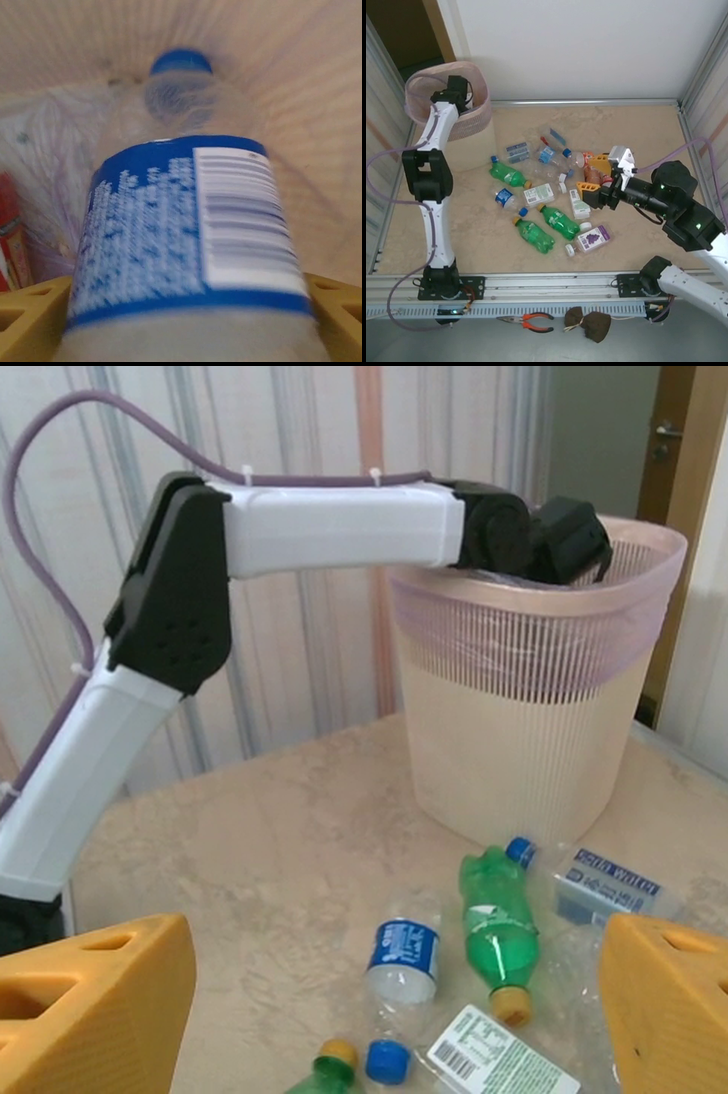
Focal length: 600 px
Q: Checking: how far is the green bottle near (495, 929) from the spot at (394, 681)? A rough figure will do. Use a full sentence.
A: The actual distance between the green bottle near (495, 929) and the spot at (394, 681) is close to 21 inches.
Q: Camera distance of the spot at (613, 658)? A rough figure will do. Use a full sentence.
A: The spot at (613, 658) has a depth from the camera of 19 inches.
Q: How far does the camera sit from the bin near (533, 731)? A rough figure will do. Use a full sentence.
A: The bin near (533, 731) has a depth from the camera of 21 inches.
Q: Estimate the camera's range to the green bottle near (495, 929). A rough figure will do. Use a full sentence.
A: The green bottle near (495, 929) lies at roughly 19 inches from the camera.
Q: Pick the nearer of the spot at (635, 748) and the spot at (503, 1045). Use a full sentence.
A: Comparing how far the spot at (635, 748) and the spot at (503, 1045) are from the camera, the nearer is the spot at (503, 1045).
Q: From the camera, how far is the small blue-labelled bottle near (399, 956)? A rough figure will do. Use a full sentence.
A: Measured from the camera, the small blue-labelled bottle near (399, 956) is 18 inches away.
Q: What's the z-distance of the spot at (394, 681) from the camera? A rough figure will do. Use a full sentence.
A: The spot at (394, 681) lies at roughly 38 inches from the camera.
Q: Distance between the spot at (261, 758) and the bin near (533, 731) please
A rough figure will do. Use a full sentence.
A: The straight-line distance between the spot at (261, 758) and the bin near (533, 731) is 16 inches.
